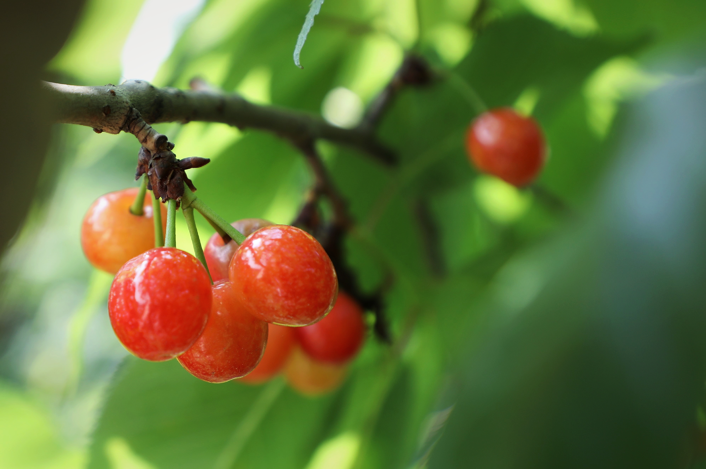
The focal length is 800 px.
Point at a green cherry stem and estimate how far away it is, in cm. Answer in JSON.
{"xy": [195, 237], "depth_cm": 15.0}
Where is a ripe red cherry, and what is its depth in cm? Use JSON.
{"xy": [160, 304], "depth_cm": 13.9}
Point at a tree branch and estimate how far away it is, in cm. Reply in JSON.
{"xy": [188, 108], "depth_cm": 17.0}
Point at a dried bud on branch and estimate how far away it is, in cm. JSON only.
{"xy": [167, 172], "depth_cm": 14.5}
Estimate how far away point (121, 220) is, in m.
0.173
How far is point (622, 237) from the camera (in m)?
0.176
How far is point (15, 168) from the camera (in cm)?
9.7
